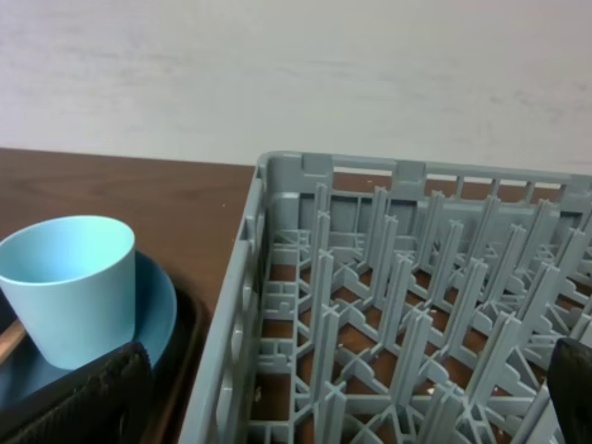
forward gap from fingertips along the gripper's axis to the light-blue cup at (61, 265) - 6.6 inches
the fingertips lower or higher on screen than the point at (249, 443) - higher
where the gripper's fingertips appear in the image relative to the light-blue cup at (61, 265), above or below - below
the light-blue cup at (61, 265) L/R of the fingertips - left
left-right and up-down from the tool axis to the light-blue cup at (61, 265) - left: 7.5 inches and down: 2.7 inches
